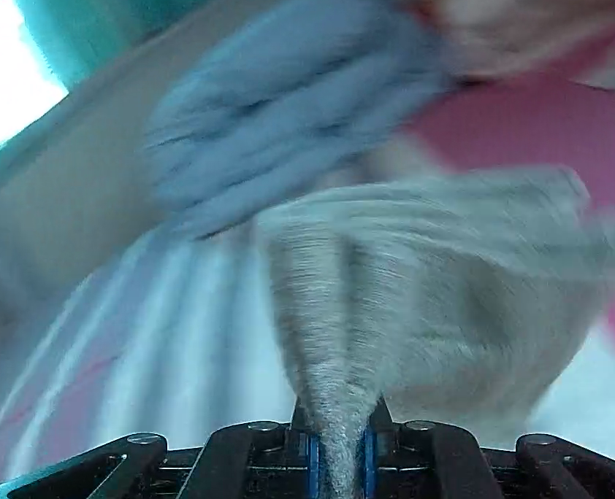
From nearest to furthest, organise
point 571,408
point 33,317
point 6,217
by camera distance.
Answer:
point 571,408, point 33,317, point 6,217

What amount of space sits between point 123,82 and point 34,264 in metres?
0.696

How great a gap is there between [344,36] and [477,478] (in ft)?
2.607

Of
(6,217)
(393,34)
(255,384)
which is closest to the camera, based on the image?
(255,384)

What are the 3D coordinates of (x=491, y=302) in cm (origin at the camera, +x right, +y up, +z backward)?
(5.2, -1.5, -14.7)

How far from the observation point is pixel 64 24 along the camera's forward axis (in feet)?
5.154

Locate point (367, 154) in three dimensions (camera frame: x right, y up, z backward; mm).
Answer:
(93, 149, -830)

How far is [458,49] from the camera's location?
0.768 m

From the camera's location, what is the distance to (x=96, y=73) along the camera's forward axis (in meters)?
1.569

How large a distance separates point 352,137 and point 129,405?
523 mm

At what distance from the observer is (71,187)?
5.403 feet

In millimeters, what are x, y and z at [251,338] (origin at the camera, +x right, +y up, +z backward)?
(-59, -93, -565)

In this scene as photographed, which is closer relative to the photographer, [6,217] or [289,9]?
[289,9]

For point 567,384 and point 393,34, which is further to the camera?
point 393,34

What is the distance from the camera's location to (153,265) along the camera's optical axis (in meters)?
1.033

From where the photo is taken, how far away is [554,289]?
0.475 feet

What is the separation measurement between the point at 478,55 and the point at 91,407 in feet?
2.449

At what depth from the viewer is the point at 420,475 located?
0.085 metres

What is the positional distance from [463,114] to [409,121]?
112 mm

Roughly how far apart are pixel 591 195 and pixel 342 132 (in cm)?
49.4

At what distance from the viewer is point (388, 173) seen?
0.713m

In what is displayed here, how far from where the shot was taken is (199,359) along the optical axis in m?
0.594

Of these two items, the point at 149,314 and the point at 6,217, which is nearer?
the point at 149,314
